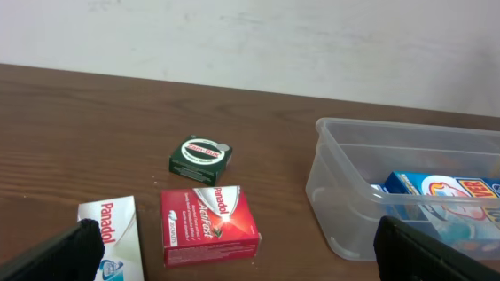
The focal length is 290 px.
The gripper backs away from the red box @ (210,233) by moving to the right.
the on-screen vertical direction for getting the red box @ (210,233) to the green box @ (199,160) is up
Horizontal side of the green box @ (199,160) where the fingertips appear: right
